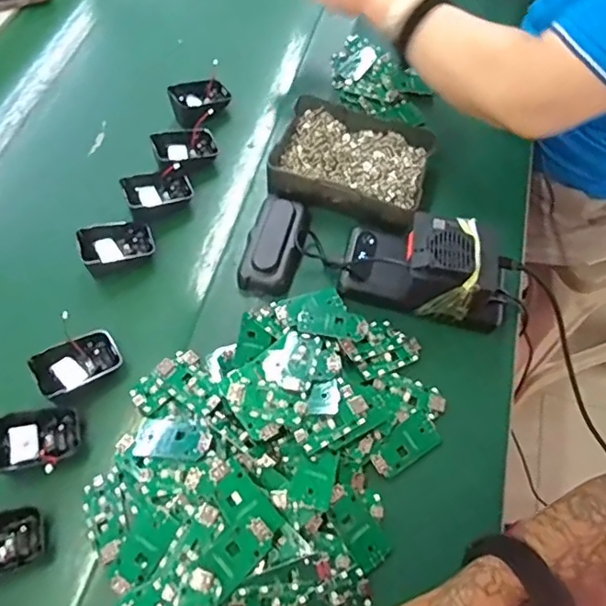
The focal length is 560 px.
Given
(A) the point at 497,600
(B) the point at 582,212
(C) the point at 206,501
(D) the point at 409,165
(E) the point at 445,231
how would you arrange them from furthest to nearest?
(B) the point at 582,212 → (D) the point at 409,165 → (E) the point at 445,231 → (C) the point at 206,501 → (A) the point at 497,600

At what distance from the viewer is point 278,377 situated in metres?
0.478

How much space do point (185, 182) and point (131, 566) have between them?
361mm

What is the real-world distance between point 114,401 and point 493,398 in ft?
1.131

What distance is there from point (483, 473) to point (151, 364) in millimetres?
315

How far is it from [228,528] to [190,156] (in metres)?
0.382

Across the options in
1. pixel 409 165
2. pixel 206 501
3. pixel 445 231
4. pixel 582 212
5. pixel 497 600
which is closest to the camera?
pixel 497 600

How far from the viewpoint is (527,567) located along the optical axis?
0.359 m

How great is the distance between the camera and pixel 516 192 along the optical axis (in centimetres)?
64.8

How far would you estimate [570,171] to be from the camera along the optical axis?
2.291ft

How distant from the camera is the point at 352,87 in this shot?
2.208ft

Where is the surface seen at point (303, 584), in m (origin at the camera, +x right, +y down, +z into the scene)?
(0.001, 0.200, 0.420)

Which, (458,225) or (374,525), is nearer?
(374,525)

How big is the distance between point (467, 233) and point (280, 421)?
0.762ft

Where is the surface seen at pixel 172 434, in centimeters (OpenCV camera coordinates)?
(-10.6, 10.6, 46.9)

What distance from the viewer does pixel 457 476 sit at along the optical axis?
486 millimetres

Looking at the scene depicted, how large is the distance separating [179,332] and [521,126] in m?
0.400

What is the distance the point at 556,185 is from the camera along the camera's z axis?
2.352ft

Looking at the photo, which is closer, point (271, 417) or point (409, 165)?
point (271, 417)

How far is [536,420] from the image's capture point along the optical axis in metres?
1.167

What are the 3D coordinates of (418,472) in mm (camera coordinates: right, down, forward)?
(97, 139, 481)

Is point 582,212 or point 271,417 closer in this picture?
point 271,417

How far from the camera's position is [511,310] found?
0.541 meters
